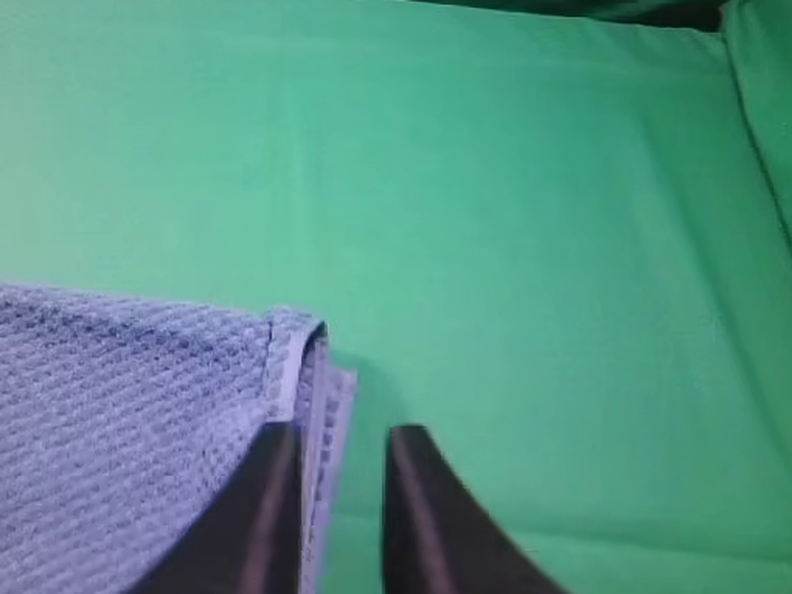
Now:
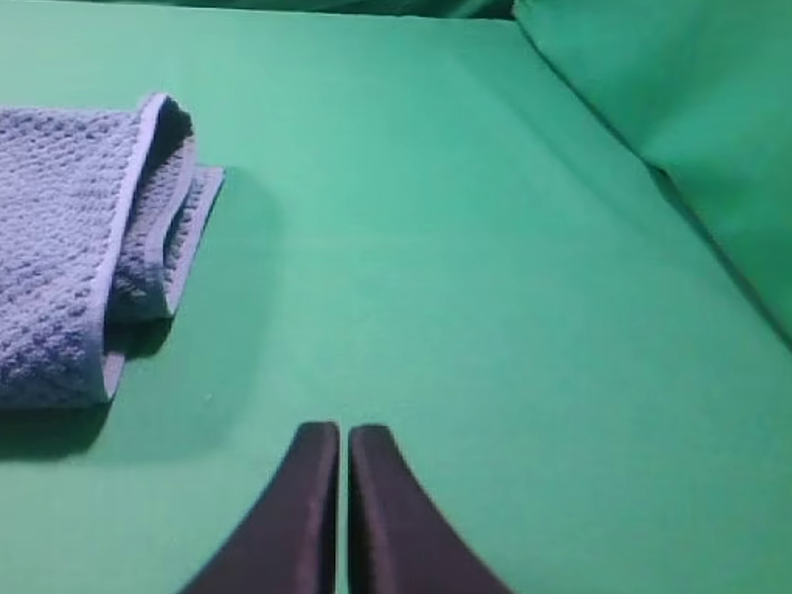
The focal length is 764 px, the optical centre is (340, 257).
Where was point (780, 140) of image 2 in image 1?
out of view
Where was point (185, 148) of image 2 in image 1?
[317, 352]
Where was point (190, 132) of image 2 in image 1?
[323, 330]
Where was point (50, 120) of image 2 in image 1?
[173, 335]
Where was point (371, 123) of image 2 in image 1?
[527, 271]
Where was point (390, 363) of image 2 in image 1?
out of view
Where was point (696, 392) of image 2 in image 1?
out of view
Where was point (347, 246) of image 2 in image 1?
hidden
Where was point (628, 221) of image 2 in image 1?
out of view
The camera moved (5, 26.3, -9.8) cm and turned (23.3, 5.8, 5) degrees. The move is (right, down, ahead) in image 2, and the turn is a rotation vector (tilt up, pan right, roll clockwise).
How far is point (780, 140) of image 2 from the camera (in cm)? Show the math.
Match in image 1: out of view, so can't triangulate
Depth ~ 34.6 cm
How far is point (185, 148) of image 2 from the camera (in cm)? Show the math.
Match in image 1: (317, 352)
Lens distortion: small
Corrected for the turn = (317, 352) rotated by (-23.3, -5.8, -5) degrees = (254, 713)
Shift in y = 713 - 148 = 565 px
Pixels from centre = 713 - 257 = 456 px
Depth = (focal length * move down - pixels from centre * move ahead) / shift = (764 * 26.3 - 456 * (-9.8)) / 565 = (20093.2 - (-4468.8)) / 565 = 24562 / 565 = 43.5 cm
